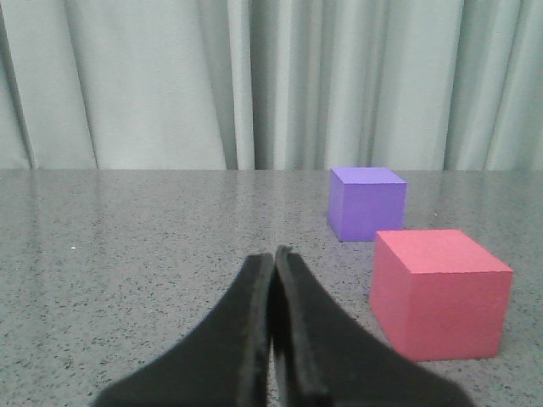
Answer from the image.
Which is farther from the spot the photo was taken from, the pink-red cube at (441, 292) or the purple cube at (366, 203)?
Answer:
The purple cube is further.
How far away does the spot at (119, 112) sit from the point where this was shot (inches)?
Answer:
Around 24.7in.
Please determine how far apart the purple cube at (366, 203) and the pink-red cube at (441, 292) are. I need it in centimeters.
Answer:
Estimated: 16.8cm.
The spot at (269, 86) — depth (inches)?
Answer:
25.6in from the camera.
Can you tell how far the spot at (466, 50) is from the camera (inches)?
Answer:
About 25.6in.
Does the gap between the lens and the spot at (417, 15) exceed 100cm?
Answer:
No
